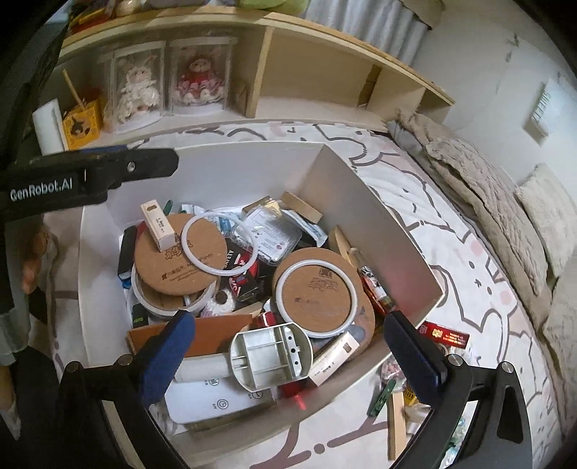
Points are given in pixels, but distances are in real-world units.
Length of the straight line joining point x=368, y=228 and point x=408, y=105? A rough figure will do. Tell me briefly.
Answer: Best guess: 810 mm.
Point x=368, y=228: more than 600 mm from the lens or not? Reply YES or NO.
Answer: NO
Please tell me the depth of point x=171, y=185 as seen from the camera. A rough figure will do. Tell me briefly.
Answer: Point x=171, y=185 sits about 231 mm away.
dist point x=234, y=207 to point x=251, y=144? A rough figure will do. Tell me briefly.
Answer: It comes to 105 mm.
Given point x=147, y=231 and point x=234, y=207, return the one farther from the camera. Tell me briefly.
Answer: It would be point x=234, y=207.
Judging from the image, how far is point x=171, y=185 from point x=317, y=261? A rough figure will do. Tell me briefly.
Answer: The distance is about 192 mm.
